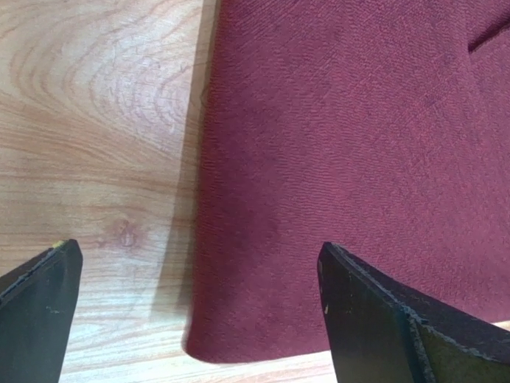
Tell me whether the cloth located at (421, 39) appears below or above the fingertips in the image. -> above
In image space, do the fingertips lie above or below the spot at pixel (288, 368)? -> above
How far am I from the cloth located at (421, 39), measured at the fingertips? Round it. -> 13 centimeters
